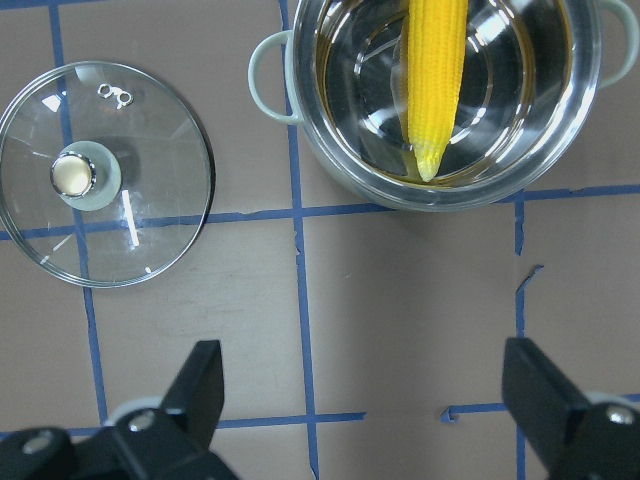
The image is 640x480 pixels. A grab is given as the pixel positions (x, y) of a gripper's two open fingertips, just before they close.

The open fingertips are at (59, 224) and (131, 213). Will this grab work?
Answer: No

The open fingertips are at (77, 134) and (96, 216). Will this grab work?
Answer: Yes

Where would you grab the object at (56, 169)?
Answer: [[46, 178], [124, 173]]

